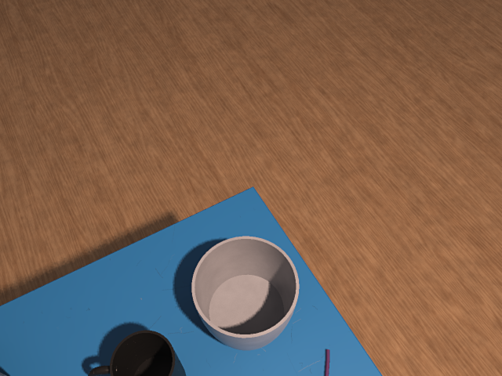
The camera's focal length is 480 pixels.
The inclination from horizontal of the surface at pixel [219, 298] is 0°.
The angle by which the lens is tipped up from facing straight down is 34°.
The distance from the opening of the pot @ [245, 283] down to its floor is 9.5 centimetres.
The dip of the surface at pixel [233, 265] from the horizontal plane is 81°.
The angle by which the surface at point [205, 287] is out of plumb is 8°.
